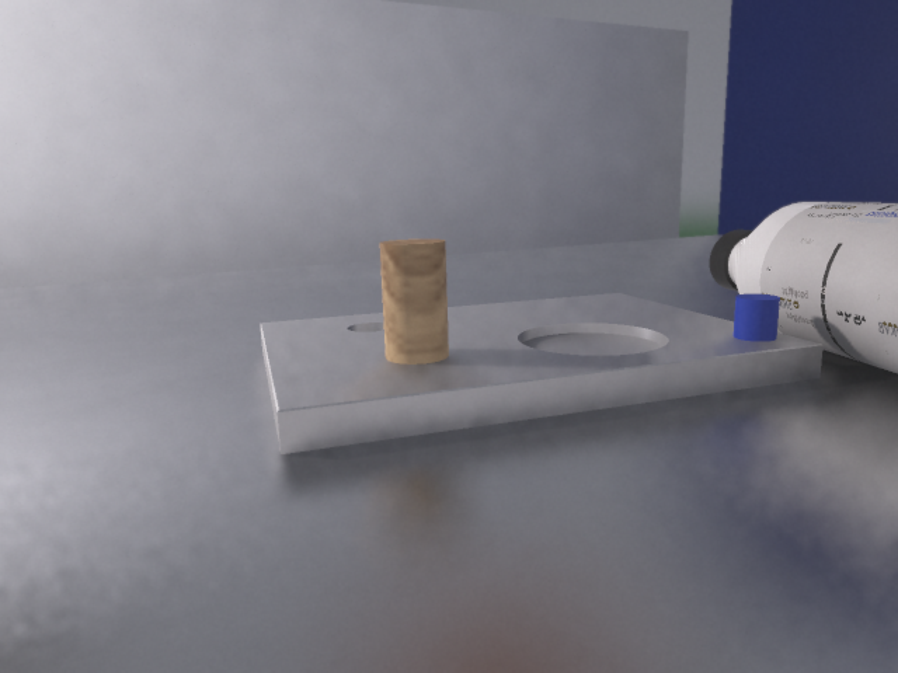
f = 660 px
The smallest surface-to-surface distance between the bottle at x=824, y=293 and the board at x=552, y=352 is 0.9 cm.
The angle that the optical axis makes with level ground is 13°.
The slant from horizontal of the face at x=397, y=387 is 0°.
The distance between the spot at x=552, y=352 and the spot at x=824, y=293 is 9.8 cm.
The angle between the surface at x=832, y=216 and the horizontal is 31°.
